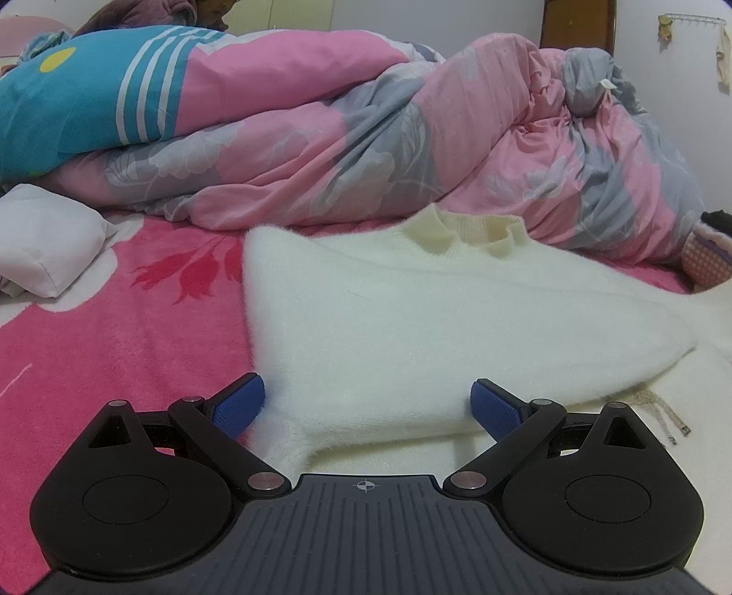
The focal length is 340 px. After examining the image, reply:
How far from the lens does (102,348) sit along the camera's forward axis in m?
0.17

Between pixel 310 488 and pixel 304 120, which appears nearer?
pixel 310 488

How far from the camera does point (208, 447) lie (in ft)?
0.23

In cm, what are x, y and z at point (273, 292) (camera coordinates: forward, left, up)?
(19.7, 5.5, 0.5)

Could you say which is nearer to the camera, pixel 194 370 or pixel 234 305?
pixel 194 370

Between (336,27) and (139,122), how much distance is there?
2114 millimetres

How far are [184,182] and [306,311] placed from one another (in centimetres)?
25.4

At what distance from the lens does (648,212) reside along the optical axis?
39.9cm

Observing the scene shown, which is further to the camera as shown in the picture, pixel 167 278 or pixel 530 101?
pixel 530 101

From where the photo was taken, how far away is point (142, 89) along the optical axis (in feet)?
0.85

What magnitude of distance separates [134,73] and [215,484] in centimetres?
41.6

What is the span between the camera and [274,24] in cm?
140.5

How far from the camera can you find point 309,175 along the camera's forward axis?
320mm

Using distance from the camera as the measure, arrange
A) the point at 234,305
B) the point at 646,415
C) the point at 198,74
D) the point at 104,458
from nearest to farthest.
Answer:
the point at 104,458
the point at 646,415
the point at 234,305
the point at 198,74

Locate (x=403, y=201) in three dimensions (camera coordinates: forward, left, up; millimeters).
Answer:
(384, -42, 115)

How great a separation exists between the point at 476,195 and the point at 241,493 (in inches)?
16.75

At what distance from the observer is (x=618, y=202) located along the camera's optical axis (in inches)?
15.14

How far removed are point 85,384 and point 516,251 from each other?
40.1 centimetres

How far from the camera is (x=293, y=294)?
7.71 inches

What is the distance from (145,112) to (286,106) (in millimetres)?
172

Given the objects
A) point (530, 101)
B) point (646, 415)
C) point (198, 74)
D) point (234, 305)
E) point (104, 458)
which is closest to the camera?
point (104, 458)

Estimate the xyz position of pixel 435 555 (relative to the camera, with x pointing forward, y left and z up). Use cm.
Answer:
(4.3, -1.1, -4.1)

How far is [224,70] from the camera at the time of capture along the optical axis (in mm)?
296
